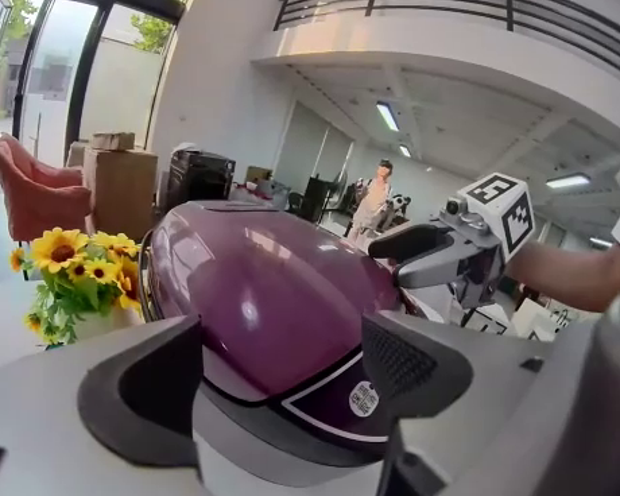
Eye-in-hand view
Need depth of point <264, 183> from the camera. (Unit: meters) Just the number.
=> 3.428
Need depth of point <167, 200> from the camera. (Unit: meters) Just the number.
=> 2.031
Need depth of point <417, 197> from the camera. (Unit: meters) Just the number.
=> 5.312
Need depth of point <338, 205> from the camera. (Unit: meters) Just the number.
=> 5.785
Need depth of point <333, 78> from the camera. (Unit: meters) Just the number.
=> 2.787
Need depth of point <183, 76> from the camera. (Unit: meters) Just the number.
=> 1.684
